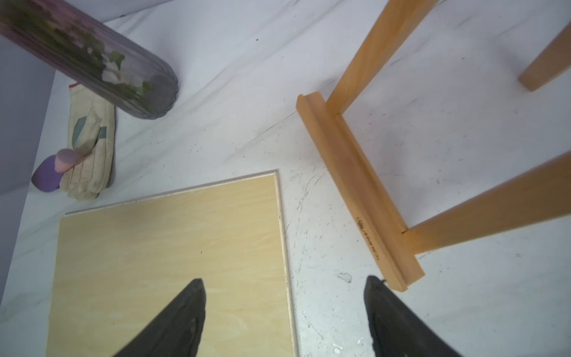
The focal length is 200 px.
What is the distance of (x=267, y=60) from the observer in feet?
0.995

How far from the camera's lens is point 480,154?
0.206m

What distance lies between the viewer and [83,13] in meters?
0.237

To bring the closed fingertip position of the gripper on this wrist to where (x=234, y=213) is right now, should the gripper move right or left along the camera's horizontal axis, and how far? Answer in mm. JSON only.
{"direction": "left", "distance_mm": 67}

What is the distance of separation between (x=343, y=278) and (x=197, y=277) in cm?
20.0

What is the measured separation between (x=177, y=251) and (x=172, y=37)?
0.360 metres

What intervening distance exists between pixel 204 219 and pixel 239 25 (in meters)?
0.296

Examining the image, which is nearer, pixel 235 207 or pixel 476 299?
pixel 476 299

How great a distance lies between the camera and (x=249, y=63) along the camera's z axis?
313 mm

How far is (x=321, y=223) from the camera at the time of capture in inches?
9.61

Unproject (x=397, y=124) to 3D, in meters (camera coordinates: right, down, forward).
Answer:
(0.136, -0.054, 0.234)

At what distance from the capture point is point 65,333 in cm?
34.4

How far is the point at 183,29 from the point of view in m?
0.370

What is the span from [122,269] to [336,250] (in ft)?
1.132

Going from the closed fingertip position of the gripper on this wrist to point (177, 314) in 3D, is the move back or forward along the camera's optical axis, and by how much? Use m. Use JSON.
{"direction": "back", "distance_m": 0.023}

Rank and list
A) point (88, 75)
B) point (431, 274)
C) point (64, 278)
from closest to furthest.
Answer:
1. point (431, 274)
2. point (88, 75)
3. point (64, 278)

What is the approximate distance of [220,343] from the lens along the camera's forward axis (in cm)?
25.9

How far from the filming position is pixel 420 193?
0.217 m

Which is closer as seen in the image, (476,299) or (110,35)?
(476,299)

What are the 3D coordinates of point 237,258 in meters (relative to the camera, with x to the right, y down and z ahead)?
(-0.059, 0.106, 0.269)

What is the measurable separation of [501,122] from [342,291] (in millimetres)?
234

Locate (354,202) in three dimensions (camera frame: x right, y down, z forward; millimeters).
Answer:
(66, 23, 182)

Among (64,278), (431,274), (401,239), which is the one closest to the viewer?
(401,239)

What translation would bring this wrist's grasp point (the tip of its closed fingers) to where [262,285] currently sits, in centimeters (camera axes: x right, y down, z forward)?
(-2.5, 8.1, 15.8)

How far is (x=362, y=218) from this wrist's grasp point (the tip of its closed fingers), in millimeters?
110

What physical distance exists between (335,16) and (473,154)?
0.235 meters
